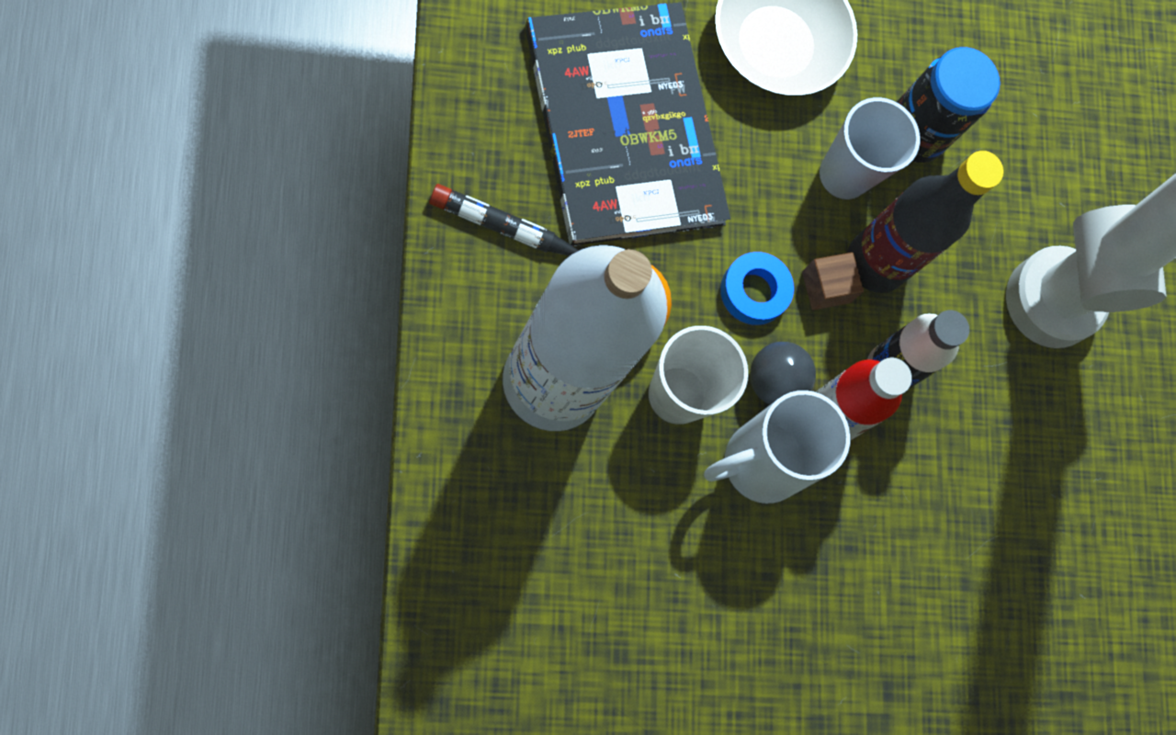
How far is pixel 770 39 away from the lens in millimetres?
1496

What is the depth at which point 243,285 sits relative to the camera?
6.701 feet

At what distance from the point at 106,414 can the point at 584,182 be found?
0.84m

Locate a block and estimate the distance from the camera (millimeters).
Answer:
[832, 281], 1411 millimeters

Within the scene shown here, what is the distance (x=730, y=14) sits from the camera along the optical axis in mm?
1482

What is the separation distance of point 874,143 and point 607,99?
0.801 ft

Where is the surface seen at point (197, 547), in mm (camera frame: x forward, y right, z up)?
(1953, -472, -218)

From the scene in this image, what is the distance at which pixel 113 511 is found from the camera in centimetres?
194.4

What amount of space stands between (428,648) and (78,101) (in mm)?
1081

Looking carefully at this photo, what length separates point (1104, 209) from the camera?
1.34 m

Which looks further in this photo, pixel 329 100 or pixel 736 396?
pixel 329 100

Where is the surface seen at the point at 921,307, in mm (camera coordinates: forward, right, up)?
(1462, 303, 55)

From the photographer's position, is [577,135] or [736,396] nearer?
[736,396]

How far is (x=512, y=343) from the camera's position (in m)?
1.38

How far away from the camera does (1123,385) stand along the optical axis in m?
1.48

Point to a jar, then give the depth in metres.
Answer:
(950, 99), 1.379 metres

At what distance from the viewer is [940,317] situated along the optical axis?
131.3 centimetres

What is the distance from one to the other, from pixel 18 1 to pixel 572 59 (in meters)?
0.98

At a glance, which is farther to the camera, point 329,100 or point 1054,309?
point 329,100
